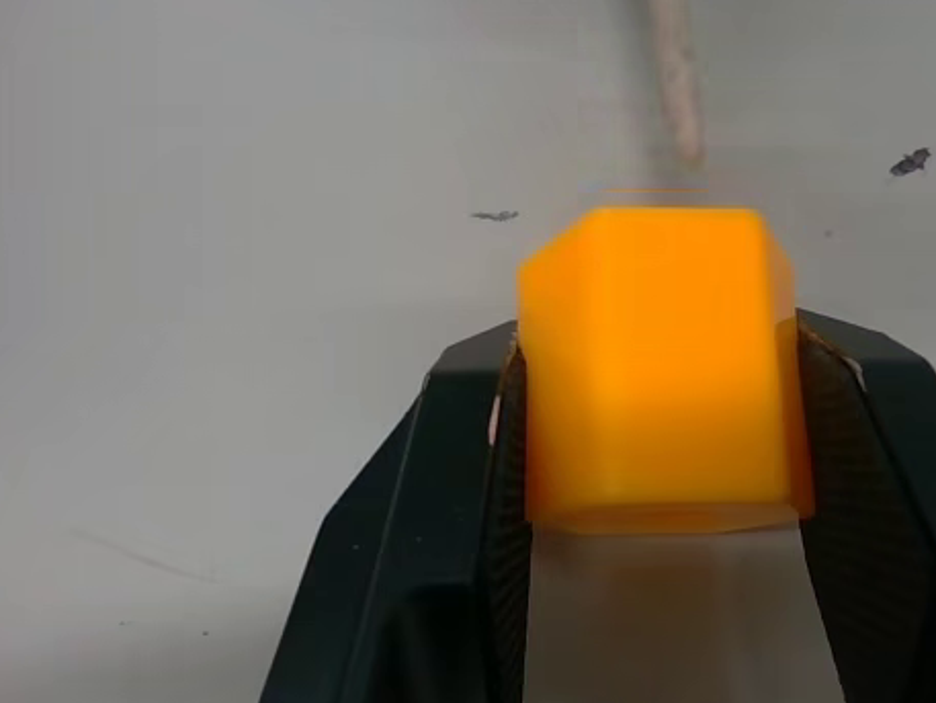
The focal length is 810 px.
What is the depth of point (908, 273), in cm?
10.6
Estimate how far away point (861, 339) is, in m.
0.083
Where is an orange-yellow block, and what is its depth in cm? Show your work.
Location: (664, 367)
Edge pixels: (526, 376), (796, 363)
Apparent size = √((796 - 526)² + (376 - 363)²) = 270 px
Actual size ≈ 2.7 cm
Depth = focal length · actual size / apparent size = 810 · 2.7 / 270 = 8.1 cm
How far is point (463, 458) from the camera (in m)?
0.066
